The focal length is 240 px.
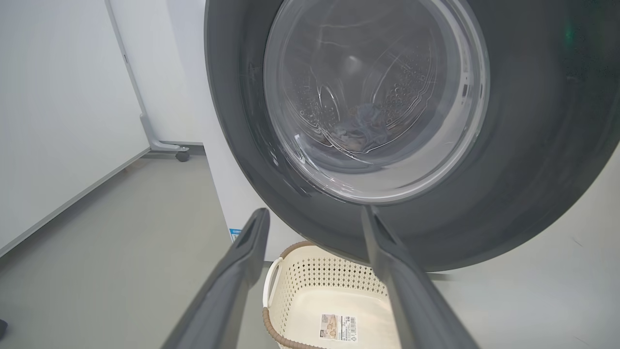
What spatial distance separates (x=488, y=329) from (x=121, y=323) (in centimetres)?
76.7

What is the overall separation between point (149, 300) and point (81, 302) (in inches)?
5.01

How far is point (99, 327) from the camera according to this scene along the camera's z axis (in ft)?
1.36

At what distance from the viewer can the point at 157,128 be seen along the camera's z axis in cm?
100.6

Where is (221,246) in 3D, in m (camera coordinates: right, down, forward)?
(-0.227, 0.156, 0.600)

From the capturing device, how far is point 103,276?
49.0cm

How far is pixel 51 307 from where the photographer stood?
1.388ft

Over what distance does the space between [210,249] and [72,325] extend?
281 mm

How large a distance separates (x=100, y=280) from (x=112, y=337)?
0.13 metres

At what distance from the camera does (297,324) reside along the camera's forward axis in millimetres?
470

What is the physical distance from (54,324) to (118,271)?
0.13 m

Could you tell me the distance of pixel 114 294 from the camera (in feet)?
1.52

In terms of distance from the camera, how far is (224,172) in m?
0.46

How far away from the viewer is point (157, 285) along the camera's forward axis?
1.633ft

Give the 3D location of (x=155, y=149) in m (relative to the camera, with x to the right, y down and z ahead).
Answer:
(-0.688, -0.163, 1.035)

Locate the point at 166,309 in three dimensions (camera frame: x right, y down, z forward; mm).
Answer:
(-289, 247, 464)

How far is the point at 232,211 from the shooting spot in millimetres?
523
